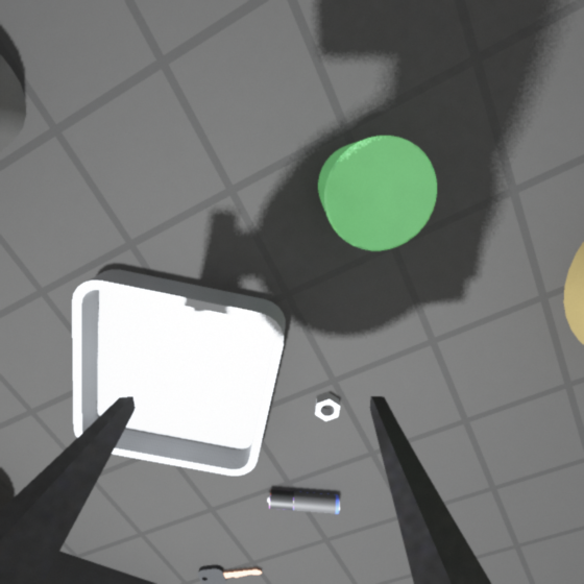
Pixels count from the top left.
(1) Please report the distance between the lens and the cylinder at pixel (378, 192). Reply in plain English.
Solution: The depth of the cylinder at pixel (378, 192) is 0.112 meters.
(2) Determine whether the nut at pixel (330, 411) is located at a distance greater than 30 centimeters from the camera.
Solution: No.
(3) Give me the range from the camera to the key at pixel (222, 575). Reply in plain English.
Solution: The key at pixel (222, 575) sits 0.258 meters from the camera.
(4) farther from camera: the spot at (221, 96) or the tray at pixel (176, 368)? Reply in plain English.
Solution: Looking at the spot at (221, 96) and the tray at pixel (176, 368), the one further back is the tray at pixel (176, 368).
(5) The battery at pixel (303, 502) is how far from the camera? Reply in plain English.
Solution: Measured from the camera, the battery at pixel (303, 502) is 0.222 meters away.
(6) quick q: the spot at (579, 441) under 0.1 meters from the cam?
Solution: No.
